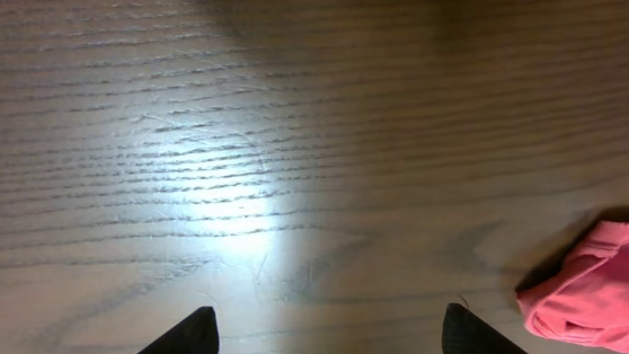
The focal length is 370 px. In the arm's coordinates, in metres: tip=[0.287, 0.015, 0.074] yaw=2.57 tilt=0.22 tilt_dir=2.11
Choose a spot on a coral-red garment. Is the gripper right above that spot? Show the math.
Coral-red garment: at (613, 304)
Spot straight below the gripper: (290, 182)
Offset right in the picture ≈ 0.194 m
Offset up in the picture ≈ -0.091 m
Picture right, in the arm's axes = (cos(yaw), sin(yaw)) = (cos(2.57), sin(2.57)) = (-0.841, 0.541)
Picture up, in the arm's axes = (-sin(yaw), cos(yaw)) = (-0.541, -0.841)
Move = offset right · picture right + offset up · picture up = 0.194 · (-0.841, 0.541) + (-0.091) · (-0.541, -0.841) = (-0.114, 0.181) m
New position = tip + move = (0.287, 0.015) + (-0.114, 0.181) = (0.173, 0.196) m
Length of the move = √((-0.114)² + 0.181²) = 0.214 m
Lined up (within 0.02 m)? 0.214 ≥ 0.02, so no
